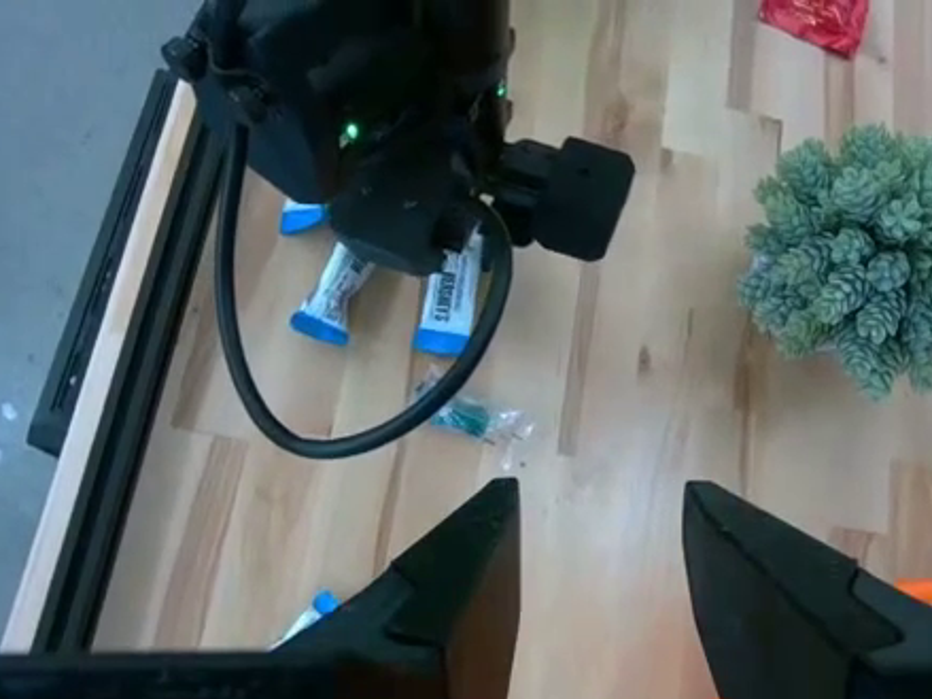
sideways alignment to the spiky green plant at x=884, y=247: Right 16.3 centimeters.
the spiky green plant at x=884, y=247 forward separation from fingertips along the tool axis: 25.8 centimeters.
